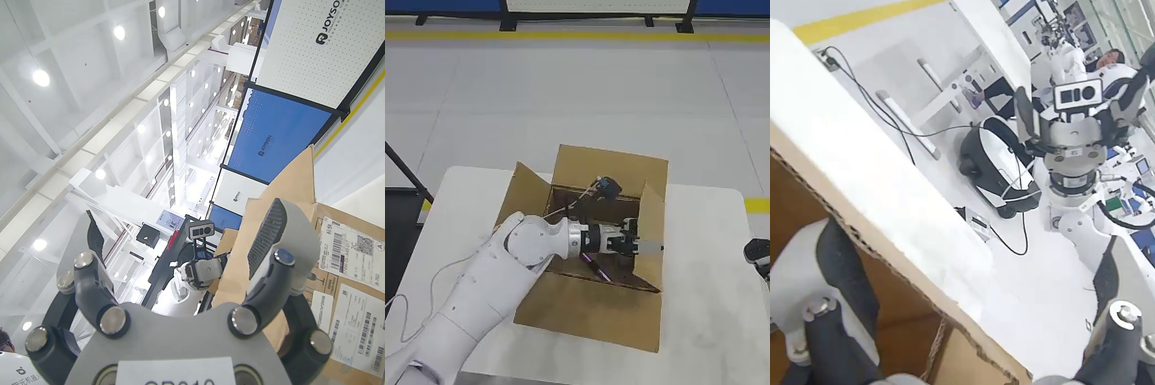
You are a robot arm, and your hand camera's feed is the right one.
* **distance from point (1051, 339) to point (1063, 297) (feet):** 1.8
* **closest between point (843, 70) and point (957, 379):** point (957, 379)
* **point (1143, 165) or point (1051, 339) in front:** point (1051, 339)
* **point (956, 23) camera distance (feet):** 10.9
* **which nearer point (936, 127) or point (1063, 297):** point (936, 127)
